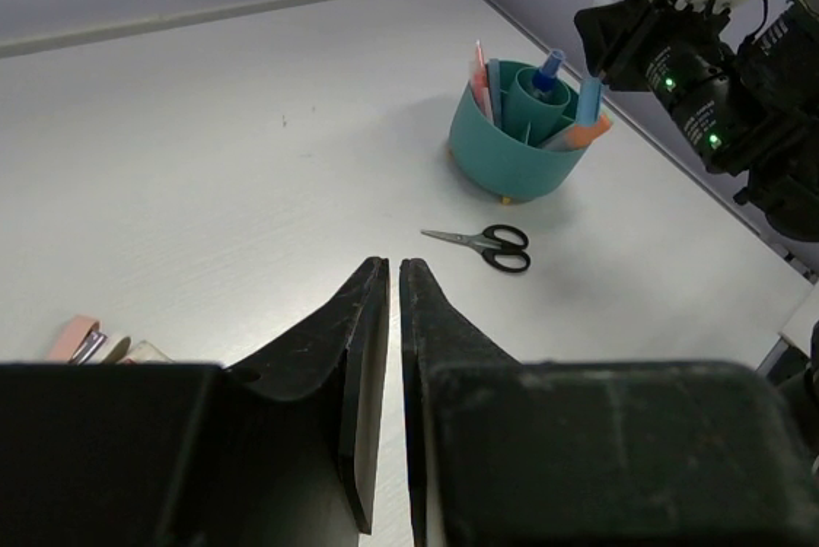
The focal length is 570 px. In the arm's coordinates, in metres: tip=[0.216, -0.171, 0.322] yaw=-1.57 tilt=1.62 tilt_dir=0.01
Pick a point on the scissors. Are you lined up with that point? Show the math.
Scissors: pixel (487, 244)
Going straight down, the gripper lands at: (278, 537)
Gap right in the image ≈ 0.171 m
Gap up in the image ≈ 0.277 m
Image right, in the arm's axes = (cos(yaw), sin(yaw)) = (cos(-1.57), sin(-1.57)) = (0.001, -1.000)
Image up, in the arm's axes = (-sin(yaw), cos(yaw)) = (1.000, 0.001)
Move = gap right × image right + gap up × image up = 0.171 × (0.001, -1.000) + 0.277 × (1.000, 0.001) = (0.277, -0.171) m
Target = tip + move = (0.216, -0.171) + (0.277, -0.171) = (0.493, -0.342) m
Distance to move = √(0.277² + (-0.171)²) = 0.326 m
Lined up (within 0.02 m)? 0.326 ≥ 0.02, so no
